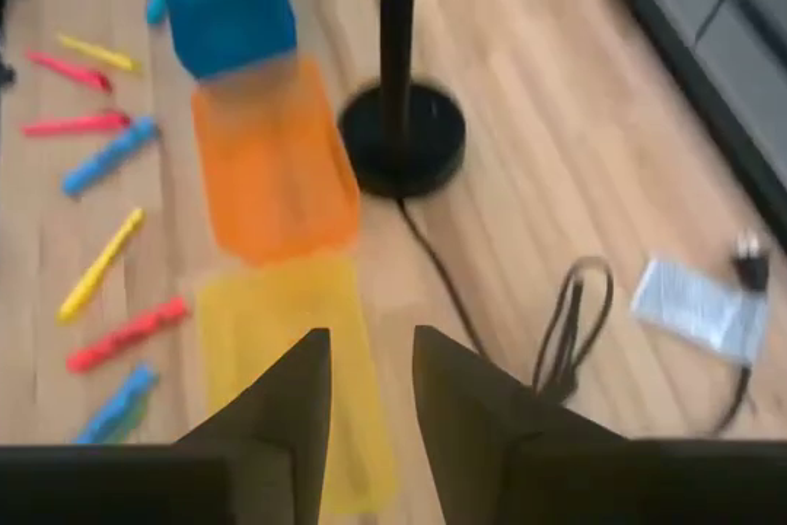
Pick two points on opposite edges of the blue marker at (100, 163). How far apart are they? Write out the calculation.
Actual span ≈ 11.9 cm
Edge pixels: (66, 191), (154, 121)
Apparent span = √((154 − 66)² + (191 − 121)²) = 112 px
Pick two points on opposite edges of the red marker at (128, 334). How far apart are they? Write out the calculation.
Actual span ≈ 11.8 cm
Edge pixels: (69, 368), (184, 302)
Apparent span = √((184 − 69)² + (368 − 302)²) = 133 px
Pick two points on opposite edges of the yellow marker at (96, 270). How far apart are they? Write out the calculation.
Actual span ≈ 13.1 cm
Edge pixels: (60, 321), (141, 210)
Apparent span = √((141 − 60)² + (321 − 210)²) = 137 px
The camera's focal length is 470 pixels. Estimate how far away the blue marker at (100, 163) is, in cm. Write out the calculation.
Distance = focal length × actual span ÷ apparent span = 470 × 11.9 ÷ 112 = 49.9 cm
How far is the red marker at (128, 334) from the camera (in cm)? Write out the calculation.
Distance = focal length × actual span ÷ apparent span = 470 × 11.8 ÷ 133 = 41.7 cm
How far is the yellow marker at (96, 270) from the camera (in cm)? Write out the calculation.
Distance = focal length × actual span ÷ apparent span = 470 × 13.1 ÷ 137 = 44.9 cm
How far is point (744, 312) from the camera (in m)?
0.382
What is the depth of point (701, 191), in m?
0.426
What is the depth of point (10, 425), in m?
0.428
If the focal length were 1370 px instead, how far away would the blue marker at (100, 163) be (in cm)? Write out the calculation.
Distance = focal length × actual span ÷ apparent span = 1370 × 11.9 ÷ 112 = 145.6 cm
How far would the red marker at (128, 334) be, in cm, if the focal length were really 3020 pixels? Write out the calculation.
Distance = focal length × actual span ÷ apparent span = 3020 × 11.8 ÷ 133 = 267.9 cm
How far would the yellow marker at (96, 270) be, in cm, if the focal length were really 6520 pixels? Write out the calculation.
Distance = focal length × actual span ÷ apparent span = 6520 × 13.1 ÷ 137 = 623.4 cm
